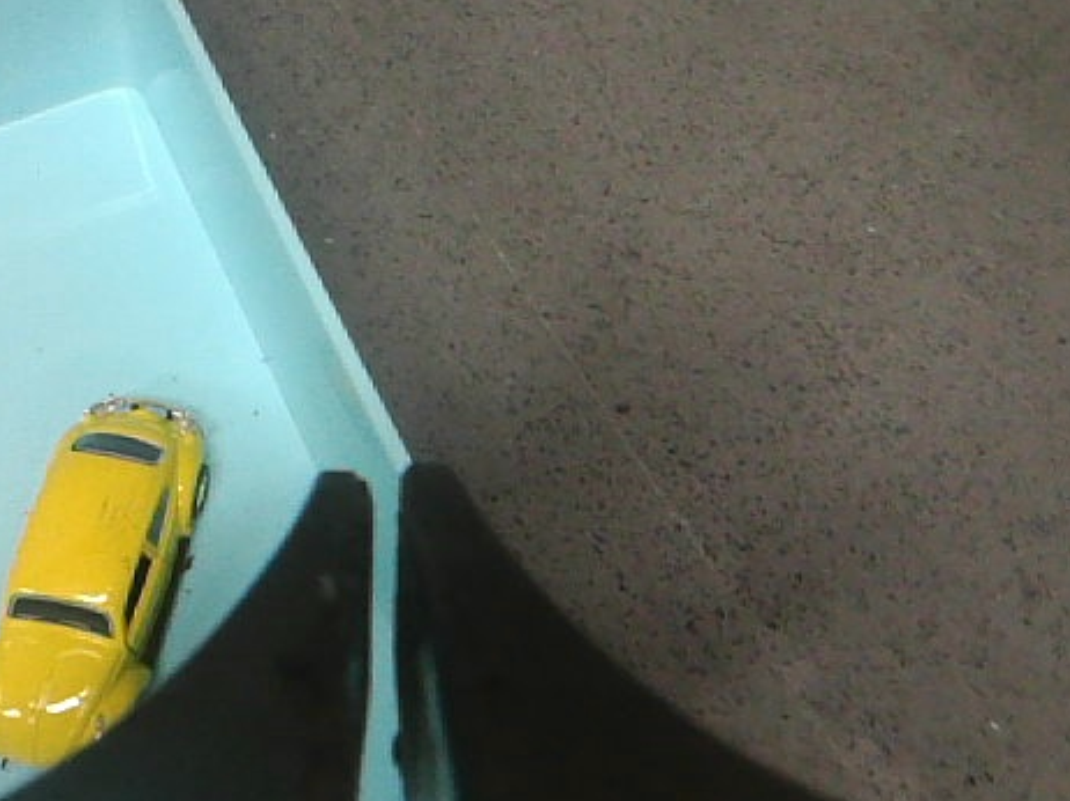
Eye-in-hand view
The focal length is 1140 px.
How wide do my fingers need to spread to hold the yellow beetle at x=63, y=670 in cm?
Something like 4.4 centimeters.
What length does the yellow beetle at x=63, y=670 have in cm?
around 10.5 centimeters
